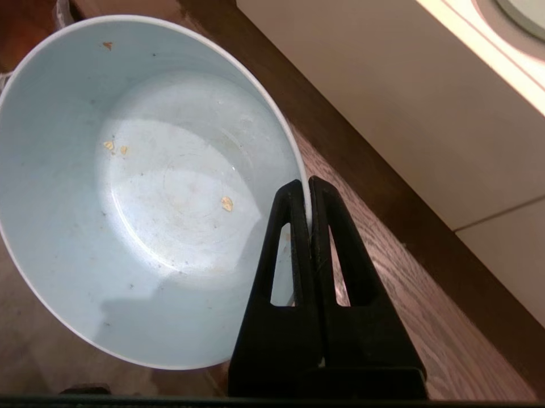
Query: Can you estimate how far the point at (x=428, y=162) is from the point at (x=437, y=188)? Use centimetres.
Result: 5.1 cm
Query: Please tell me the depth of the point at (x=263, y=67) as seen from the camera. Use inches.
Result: 32.6 in
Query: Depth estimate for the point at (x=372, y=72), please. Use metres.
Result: 0.499 m
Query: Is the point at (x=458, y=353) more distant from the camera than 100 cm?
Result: no
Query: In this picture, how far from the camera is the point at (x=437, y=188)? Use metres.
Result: 0.553 m
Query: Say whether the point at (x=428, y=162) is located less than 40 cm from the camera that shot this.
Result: no
